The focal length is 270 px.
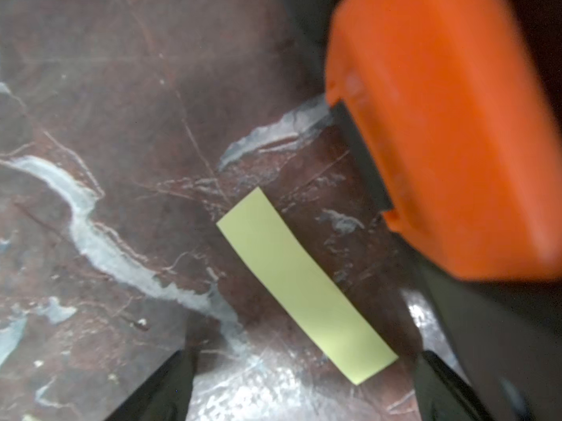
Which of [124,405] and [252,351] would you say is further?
[252,351]

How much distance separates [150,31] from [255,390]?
0.399 feet

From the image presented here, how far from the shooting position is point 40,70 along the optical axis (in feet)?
0.309

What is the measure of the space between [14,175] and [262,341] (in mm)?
101

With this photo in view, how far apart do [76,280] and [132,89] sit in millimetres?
66

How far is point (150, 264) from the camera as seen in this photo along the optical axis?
0.098 metres

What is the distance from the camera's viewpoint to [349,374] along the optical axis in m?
0.096

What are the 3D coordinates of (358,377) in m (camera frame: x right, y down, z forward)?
(0.029, 0.058, 0.096)

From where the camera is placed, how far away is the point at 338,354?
96 millimetres

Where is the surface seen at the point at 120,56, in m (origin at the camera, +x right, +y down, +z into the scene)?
(-0.052, -0.047, 0.092)

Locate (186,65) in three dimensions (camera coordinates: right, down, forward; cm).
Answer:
(-3.0, -4.4, 9.0)

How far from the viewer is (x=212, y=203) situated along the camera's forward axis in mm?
94

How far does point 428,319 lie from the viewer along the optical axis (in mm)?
92

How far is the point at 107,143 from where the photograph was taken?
0.095 m

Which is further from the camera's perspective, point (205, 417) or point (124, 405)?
point (205, 417)

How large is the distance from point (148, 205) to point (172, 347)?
49 millimetres

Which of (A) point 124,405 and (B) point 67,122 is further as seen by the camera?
(B) point 67,122

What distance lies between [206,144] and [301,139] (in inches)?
1.26

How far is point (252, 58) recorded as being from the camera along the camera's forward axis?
88 mm

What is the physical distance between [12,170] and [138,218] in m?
0.045

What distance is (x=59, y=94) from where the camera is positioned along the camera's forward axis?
0.095 meters
